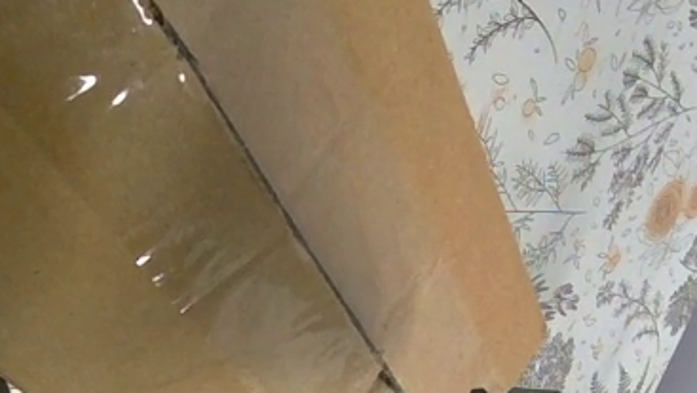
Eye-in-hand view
1. Work out how far point (439,242) is from the camera's viewpoint. Tell me briefly.
Approximately 168 millimetres.
2. Which sits further from the lens, point (365,14) or point (160,141)? Tell me briefly.
Probably point (365,14).
3. Which of these is closer to the viewer: point (521,338) or point (225,270)? Tell me briefly.
Point (225,270), it seems.
4. How far does point (357,316) lie from the point of view of this shot? Tell me briefly.
Point (357,316) sits about 158 millimetres away.
5. What's the 3D distance point (225,270) to point (185,249)? Tell me briefly.
Around 10 millimetres.
6. Camera-to-point (185,249) range? Tell me briefly.
Close to 125 millimetres.
7. how far apart point (439,242) and point (357,316)
Tell me briefly.
About 24 millimetres, straight-line.
